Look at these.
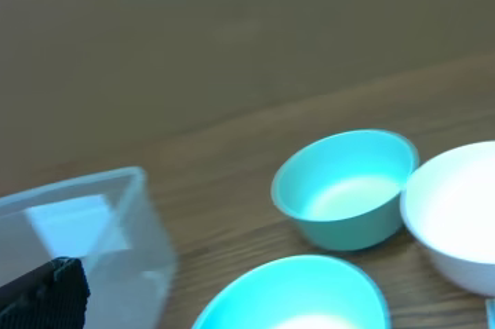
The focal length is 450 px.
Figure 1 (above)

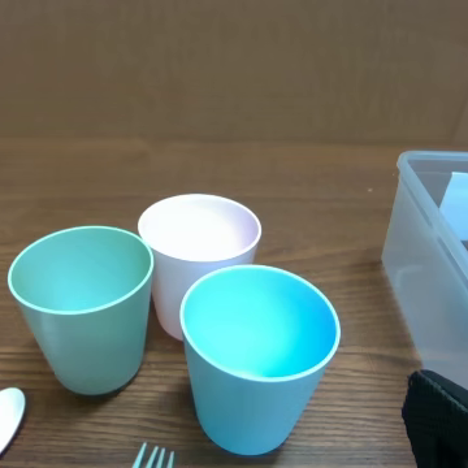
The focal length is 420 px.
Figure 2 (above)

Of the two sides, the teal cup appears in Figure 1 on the right.
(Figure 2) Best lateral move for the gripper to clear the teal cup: right.
